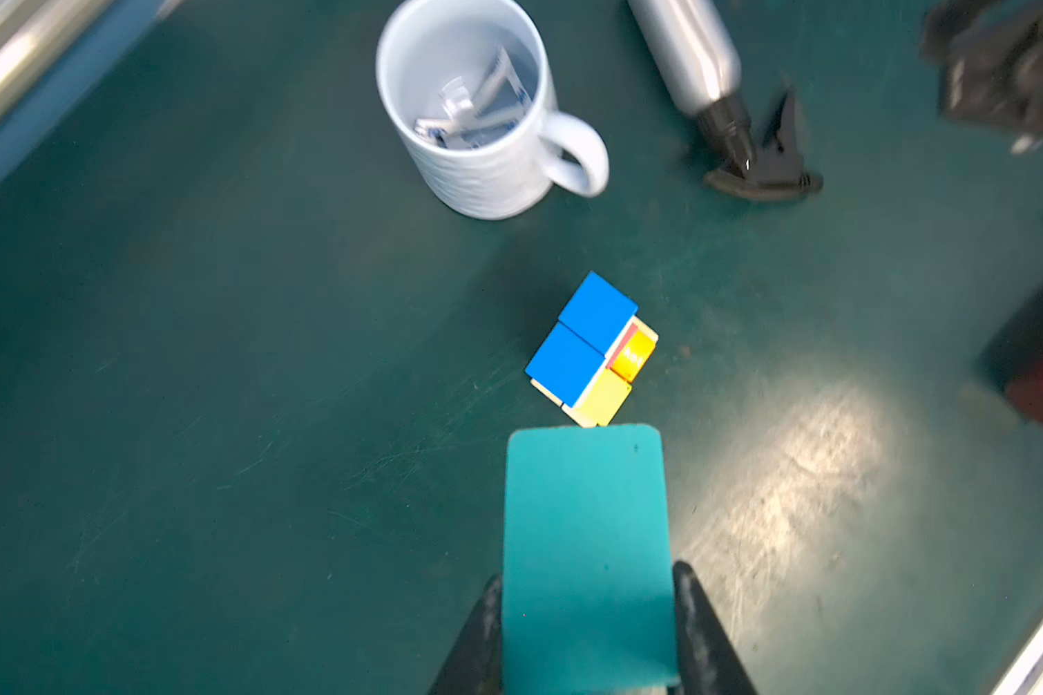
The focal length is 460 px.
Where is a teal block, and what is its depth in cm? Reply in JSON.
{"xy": [590, 589], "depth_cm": 8.2}
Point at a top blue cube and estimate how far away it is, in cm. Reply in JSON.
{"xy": [599, 310], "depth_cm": 23.7}
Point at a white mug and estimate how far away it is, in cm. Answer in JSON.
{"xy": [447, 28], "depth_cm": 25.3}
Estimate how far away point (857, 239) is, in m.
0.330
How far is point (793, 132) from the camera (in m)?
0.323
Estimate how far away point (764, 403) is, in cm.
32.1
